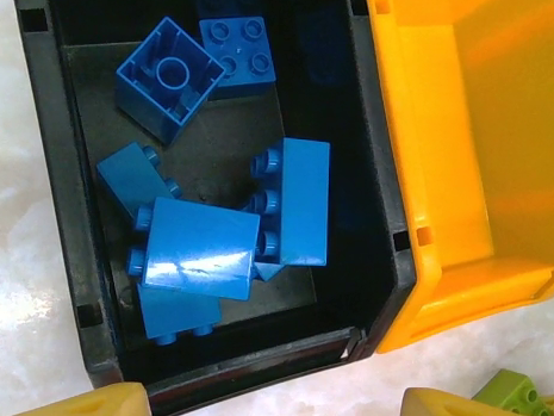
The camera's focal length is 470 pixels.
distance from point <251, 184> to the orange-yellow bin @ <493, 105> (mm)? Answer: They're about 147 mm apart.
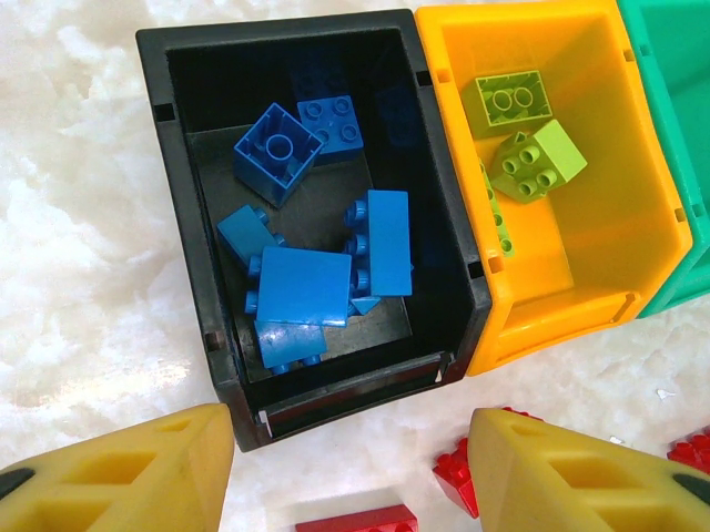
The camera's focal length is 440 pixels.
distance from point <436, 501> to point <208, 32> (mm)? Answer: They're about 269 mm apart.
